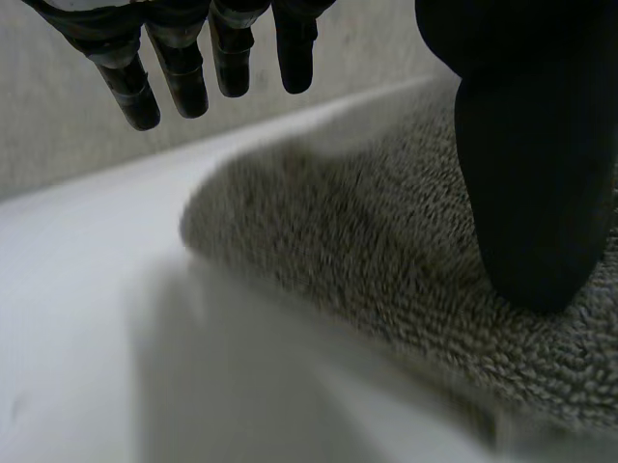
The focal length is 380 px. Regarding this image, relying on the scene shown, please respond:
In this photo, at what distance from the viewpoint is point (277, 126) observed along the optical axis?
26.24 inches

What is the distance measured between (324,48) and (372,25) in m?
0.124

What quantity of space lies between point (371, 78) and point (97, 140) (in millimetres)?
540

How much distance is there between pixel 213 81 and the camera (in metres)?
0.637

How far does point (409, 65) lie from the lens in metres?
0.841

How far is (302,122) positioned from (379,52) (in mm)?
272

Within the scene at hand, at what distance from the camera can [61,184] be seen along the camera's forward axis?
0.564 m

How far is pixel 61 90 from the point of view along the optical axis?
53.7 centimetres

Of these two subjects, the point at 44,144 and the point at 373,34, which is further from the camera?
the point at 373,34

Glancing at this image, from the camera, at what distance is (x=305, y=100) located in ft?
2.414

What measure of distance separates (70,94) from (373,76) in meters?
0.559

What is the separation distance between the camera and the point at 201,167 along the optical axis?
54.0cm

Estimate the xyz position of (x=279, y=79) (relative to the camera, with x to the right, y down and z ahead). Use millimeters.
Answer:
(-56, -286, 696)

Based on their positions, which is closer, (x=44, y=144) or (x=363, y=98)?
(x=44, y=144)

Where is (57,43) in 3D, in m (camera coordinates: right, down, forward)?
(-0.350, -0.265, 0.521)

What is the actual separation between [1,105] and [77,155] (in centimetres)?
10.5

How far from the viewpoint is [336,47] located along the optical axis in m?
0.738

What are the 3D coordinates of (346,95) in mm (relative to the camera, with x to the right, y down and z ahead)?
(75, -286, 780)

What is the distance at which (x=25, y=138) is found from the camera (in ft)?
1.747

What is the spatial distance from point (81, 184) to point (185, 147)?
16.9cm
